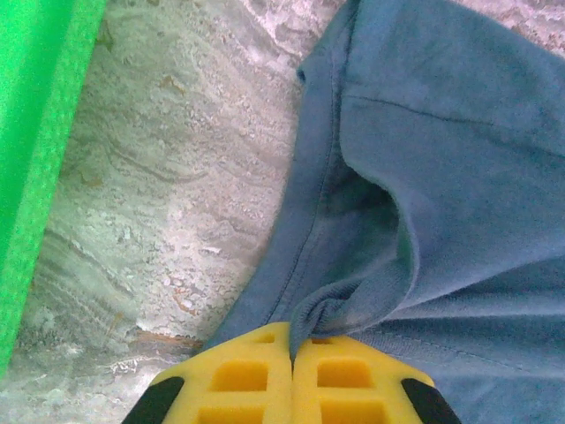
Guess how far the point at (225, 16) is from the lens. No need to be exact.
Answer:
About 7 inches
Guess how far the point at (60, 292) is from the lens. No need to be exact.
Answer:
About 6 inches
Guess how far the point at (94, 251) is from the lens. No need to be exact.
Answer:
About 7 inches
Guess how far the point at (297, 367) is from the lens. No need to be exact.
Answer:
About 3 inches
Guess how far the point at (461, 96) is from the lens. No need to be exact.
Answer:
About 7 inches
Guess how far the point at (409, 162) is from the lens. No need to be exact.
Answer:
About 7 inches
how far is it the point at (94, 251) to the point at (297, 367)
No need to be exact.
Answer:
About 5 inches
